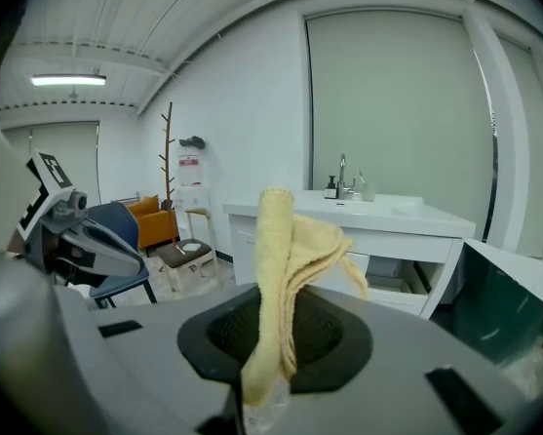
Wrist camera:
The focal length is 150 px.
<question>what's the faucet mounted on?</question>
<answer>It's on the white counter above the drawers.</answer>
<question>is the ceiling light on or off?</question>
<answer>on</answer>
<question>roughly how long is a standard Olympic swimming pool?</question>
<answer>An Olympic pool is 50 metres long.</answer>
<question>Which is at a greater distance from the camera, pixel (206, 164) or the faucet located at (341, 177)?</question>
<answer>pixel (206, 164)</answer>
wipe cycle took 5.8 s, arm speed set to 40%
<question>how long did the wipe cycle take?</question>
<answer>5.8 s</answer>
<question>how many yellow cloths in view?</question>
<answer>just one</answer>
